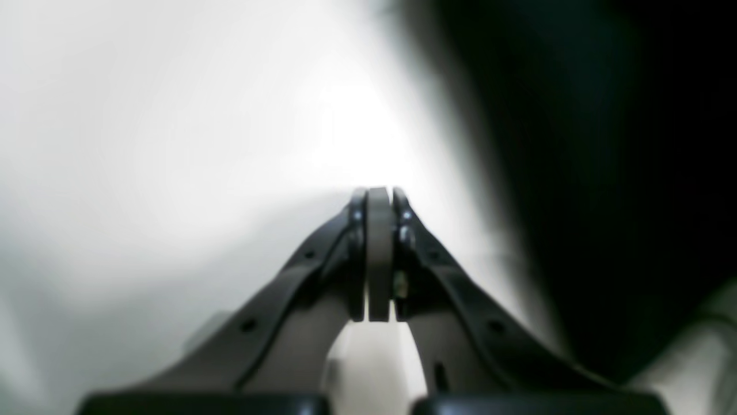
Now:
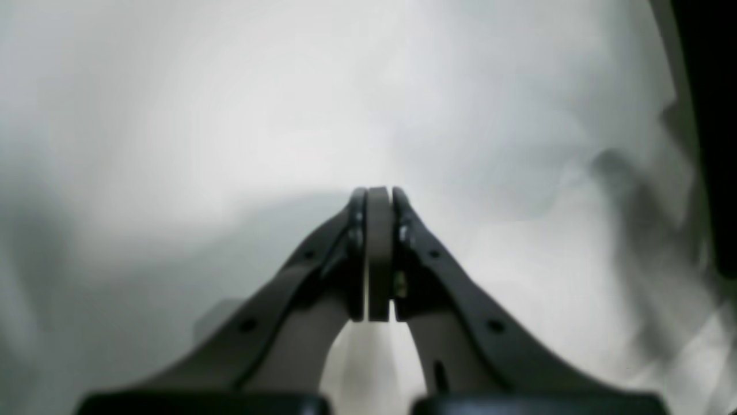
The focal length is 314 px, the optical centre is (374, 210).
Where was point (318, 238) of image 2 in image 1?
on the gripper
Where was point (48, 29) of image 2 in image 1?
out of view
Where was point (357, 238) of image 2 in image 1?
on the gripper
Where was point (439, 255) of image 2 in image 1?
on the gripper
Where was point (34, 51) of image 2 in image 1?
out of view
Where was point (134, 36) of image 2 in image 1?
out of view
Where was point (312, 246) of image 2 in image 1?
on the gripper
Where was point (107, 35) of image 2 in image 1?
out of view
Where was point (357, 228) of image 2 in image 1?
on the gripper
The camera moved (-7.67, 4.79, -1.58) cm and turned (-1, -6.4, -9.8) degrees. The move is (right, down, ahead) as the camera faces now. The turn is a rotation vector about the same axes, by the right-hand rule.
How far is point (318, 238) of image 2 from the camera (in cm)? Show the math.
In image 1: it moves with the camera, so can't triangulate
Estimated depth ≈ 9.3 cm
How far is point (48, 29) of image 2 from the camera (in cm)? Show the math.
In image 1: out of view, so can't triangulate
Estimated depth ≈ 13.3 cm
